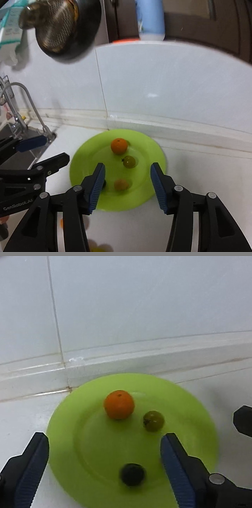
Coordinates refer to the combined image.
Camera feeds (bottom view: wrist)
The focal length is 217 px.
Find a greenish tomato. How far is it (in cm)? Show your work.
Location: (154, 421)
Opposite edges: (148, 411), (158, 430)
Apparent span = √((158 − 148)² + (430 − 411)²) = 21 px
Actual span ≈ 2.8 cm
Depth = focal length × actual span ÷ apparent span = 217 × 2.8 ÷ 21 = 28.9 cm
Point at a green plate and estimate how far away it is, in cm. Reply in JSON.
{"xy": [199, 442], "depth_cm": 25.3}
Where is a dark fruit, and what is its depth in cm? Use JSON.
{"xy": [133, 474], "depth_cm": 21.4}
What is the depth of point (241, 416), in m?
0.122
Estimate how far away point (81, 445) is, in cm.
26.5
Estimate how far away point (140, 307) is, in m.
0.301
